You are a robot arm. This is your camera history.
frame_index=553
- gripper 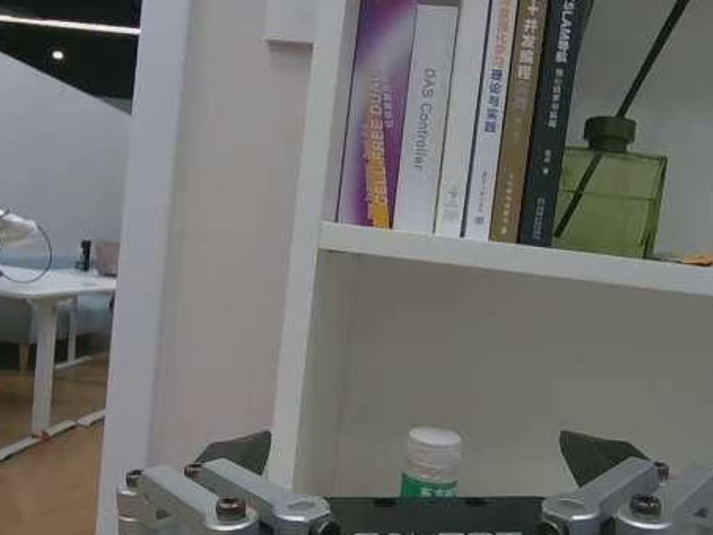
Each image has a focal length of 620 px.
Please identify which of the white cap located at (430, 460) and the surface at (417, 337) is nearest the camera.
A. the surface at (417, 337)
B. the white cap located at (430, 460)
B
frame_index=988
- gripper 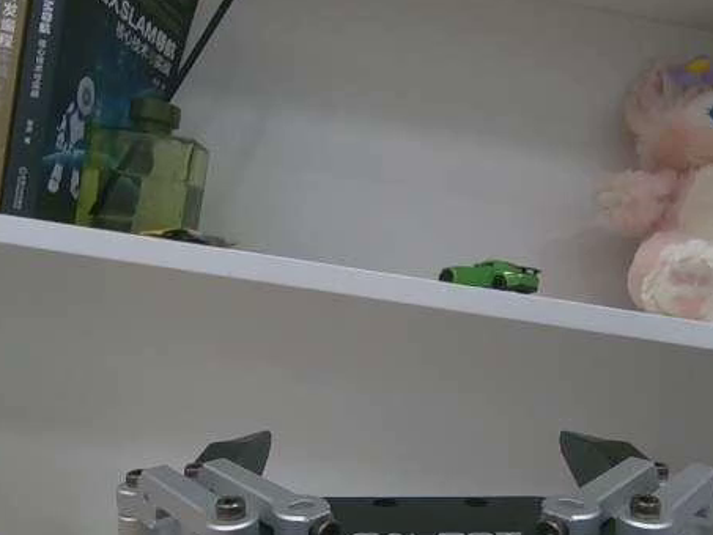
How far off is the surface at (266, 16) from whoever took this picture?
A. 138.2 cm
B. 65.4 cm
B
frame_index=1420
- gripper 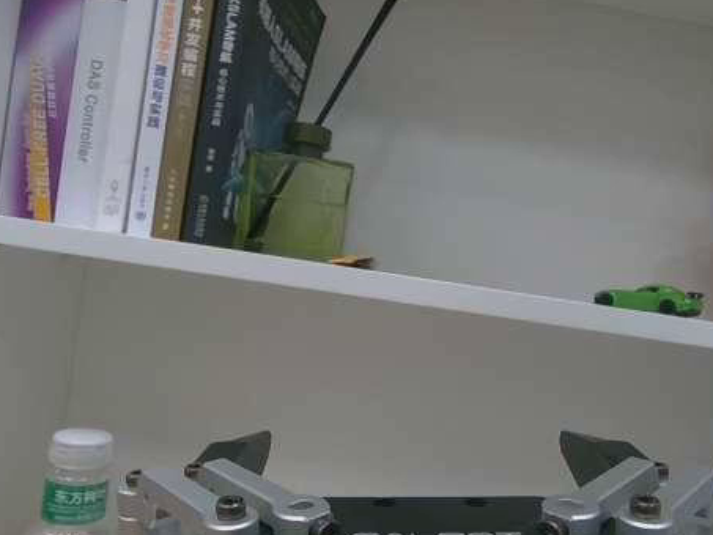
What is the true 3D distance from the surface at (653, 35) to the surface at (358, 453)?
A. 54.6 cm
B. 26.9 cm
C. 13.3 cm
A
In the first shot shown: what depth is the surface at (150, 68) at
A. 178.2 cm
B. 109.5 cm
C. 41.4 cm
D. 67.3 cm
D
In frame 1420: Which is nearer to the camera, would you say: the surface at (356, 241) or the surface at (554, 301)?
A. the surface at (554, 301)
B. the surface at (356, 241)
A
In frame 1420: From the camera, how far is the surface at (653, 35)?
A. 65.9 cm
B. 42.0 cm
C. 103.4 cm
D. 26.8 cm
A
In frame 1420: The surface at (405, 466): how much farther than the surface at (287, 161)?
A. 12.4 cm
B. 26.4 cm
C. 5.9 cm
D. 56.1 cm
A
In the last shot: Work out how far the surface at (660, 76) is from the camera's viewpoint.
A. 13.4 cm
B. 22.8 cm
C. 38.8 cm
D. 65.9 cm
D
